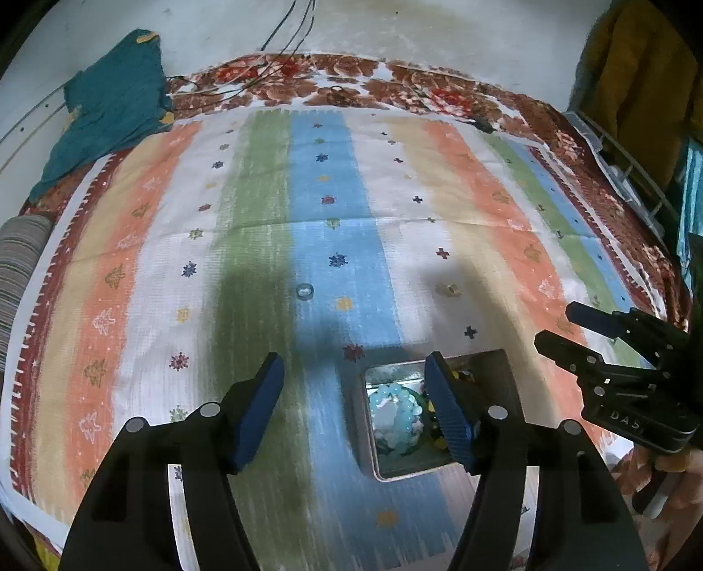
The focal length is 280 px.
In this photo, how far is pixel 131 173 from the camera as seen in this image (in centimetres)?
38.9

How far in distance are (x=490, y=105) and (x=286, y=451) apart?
106.0 cm

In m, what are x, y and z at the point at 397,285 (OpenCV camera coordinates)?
(0.055, 0.000, 0.327)

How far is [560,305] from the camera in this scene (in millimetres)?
349

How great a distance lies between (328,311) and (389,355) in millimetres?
81

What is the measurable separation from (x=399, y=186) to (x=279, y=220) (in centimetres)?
20.5

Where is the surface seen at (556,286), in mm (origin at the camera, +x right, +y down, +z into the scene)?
(343, 1, 368)

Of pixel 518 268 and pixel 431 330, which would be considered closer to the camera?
pixel 431 330

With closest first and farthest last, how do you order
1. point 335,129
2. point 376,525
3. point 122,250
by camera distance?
point 376,525 → point 122,250 → point 335,129

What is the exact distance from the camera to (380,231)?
1.205ft

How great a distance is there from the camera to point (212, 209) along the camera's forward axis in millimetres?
356

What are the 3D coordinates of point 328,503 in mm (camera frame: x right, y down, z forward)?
(-21, 192, 186)

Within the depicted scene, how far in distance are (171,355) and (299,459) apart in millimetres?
168

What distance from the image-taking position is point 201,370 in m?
0.24

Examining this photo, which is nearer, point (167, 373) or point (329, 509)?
point (329, 509)

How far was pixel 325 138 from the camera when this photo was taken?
1.604ft

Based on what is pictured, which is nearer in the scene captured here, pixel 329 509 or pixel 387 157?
pixel 329 509

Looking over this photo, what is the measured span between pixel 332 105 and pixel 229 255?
532mm

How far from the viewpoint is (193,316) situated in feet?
0.88

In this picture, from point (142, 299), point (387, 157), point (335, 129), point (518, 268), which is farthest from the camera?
point (335, 129)

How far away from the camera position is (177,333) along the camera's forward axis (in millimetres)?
255

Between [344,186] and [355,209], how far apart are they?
55 mm

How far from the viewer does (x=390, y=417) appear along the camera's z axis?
239 millimetres
